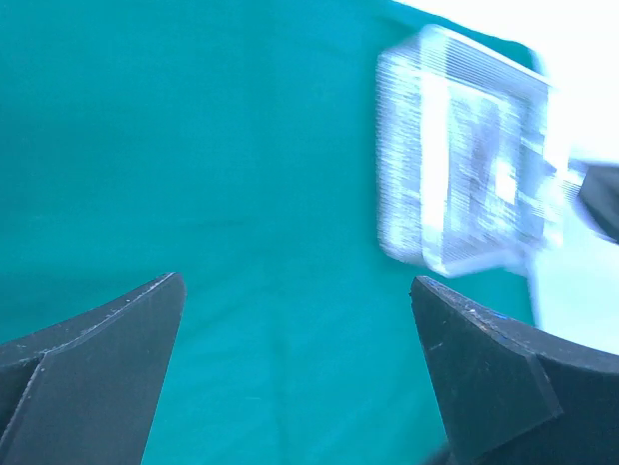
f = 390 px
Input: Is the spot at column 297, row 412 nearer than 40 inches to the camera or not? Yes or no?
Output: Yes
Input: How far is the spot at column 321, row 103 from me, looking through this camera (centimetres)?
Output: About 37.5 centimetres.
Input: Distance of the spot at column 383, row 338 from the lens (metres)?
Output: It's 0.461 metres away.
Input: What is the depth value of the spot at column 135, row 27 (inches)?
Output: The camera is 10.3 inches from the spot at column 135, row 27.
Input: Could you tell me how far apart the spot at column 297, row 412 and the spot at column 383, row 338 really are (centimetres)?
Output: Straight line: 13.8 centimetres.
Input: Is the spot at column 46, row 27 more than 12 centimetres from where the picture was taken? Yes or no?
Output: Yes
